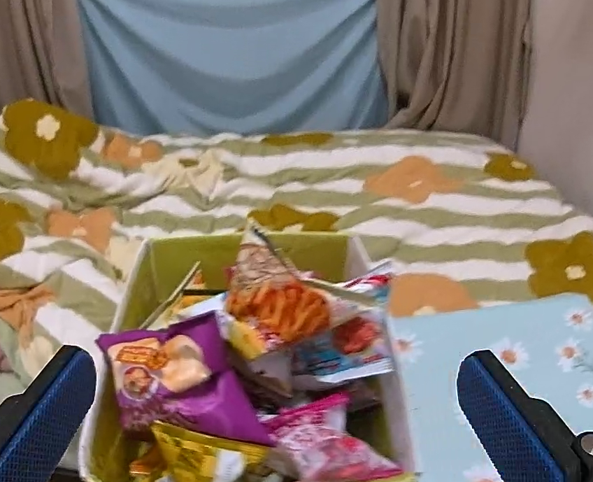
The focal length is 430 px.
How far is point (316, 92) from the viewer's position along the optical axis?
1666mm

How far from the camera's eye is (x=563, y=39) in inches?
45.49

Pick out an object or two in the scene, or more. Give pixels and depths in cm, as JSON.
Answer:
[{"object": "purple crisp bag", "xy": [169, 380], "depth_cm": 28.1}, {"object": "blue sheet", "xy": [232, 59], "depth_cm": 154.3}, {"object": "orange-and-white snack bag", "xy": [281, 303], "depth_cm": 30.7}, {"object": "yellow packet", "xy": [197, 464], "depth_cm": 28.0}, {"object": "pink-and-white packet", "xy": [330, 443], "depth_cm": 30.1}]

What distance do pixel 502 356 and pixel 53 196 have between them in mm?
1152

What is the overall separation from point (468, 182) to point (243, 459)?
1.10 meters

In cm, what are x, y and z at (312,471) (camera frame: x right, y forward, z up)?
(1.3, 28.6, -17.1)

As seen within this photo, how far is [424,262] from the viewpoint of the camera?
37.02 inches

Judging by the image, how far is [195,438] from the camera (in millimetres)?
284

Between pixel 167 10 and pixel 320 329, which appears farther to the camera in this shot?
pixel 167 10

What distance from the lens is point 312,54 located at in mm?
1568

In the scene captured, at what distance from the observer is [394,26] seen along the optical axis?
1.36 m

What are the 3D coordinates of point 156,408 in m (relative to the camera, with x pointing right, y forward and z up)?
(-0.097, 0.275, -0.118)

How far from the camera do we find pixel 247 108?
1.68 m

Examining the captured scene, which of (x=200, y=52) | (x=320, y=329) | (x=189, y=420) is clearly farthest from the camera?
(x=200, y=52)

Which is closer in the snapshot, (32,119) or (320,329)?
(320,329)

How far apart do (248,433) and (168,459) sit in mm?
63

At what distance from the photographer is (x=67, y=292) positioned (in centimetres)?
77.0

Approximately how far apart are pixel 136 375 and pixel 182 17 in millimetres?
1496
